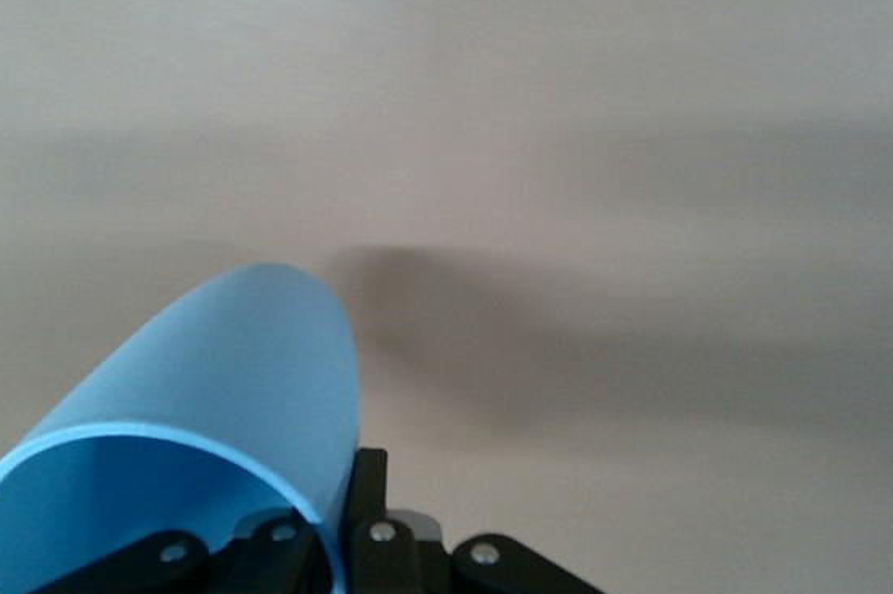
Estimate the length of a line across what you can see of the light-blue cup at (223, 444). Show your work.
Actual size ≈ 6.2 cm
Endpoints: (39, 424), (351, 459)
Size in the image = √((351 − 39)² + (459 − 424)²) = 314 px
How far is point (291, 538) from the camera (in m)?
0.116
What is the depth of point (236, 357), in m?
0.131
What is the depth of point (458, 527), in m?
0.293
